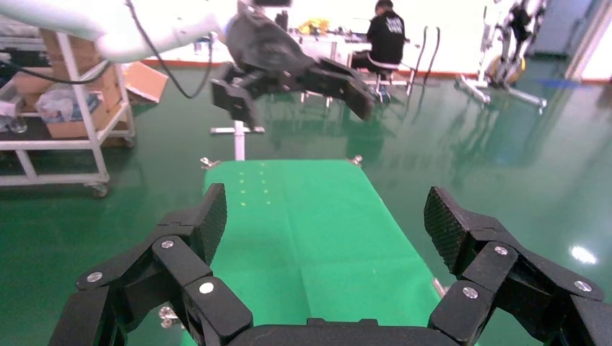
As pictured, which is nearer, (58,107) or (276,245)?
(276,245)

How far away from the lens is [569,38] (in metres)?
3.890

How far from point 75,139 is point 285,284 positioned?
130.2 cm

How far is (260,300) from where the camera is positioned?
2.307 ft

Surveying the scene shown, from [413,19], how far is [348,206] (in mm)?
3056

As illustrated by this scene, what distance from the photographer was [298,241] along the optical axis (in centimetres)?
86.4

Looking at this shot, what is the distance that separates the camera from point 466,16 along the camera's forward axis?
333.8 cm

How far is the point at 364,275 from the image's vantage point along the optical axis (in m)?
0.764

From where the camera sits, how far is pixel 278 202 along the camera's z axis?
3.310ft

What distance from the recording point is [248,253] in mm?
824

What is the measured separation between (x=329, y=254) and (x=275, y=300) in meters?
0.192

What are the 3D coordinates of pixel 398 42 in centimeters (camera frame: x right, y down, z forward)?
(75.9, -113.7, 264.7)

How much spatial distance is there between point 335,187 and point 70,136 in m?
1.256

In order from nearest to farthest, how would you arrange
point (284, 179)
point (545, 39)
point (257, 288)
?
point (257, 288) → point (284, 179) → point (545, 39)

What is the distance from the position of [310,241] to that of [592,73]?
4873 millimetres

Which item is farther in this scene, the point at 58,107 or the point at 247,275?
the point at 58,107

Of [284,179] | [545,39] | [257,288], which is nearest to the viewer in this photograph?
[257,288]

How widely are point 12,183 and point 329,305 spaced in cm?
154.3

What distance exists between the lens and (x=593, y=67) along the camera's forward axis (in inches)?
151.85

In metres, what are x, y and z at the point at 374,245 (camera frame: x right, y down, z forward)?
(0.181, 0.187, 0.852)

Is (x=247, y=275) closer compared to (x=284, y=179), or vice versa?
(x=247, y=275)

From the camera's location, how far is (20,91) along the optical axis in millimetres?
1408

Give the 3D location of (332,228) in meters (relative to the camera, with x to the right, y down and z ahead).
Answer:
(0.070, 0.149, 0.911)
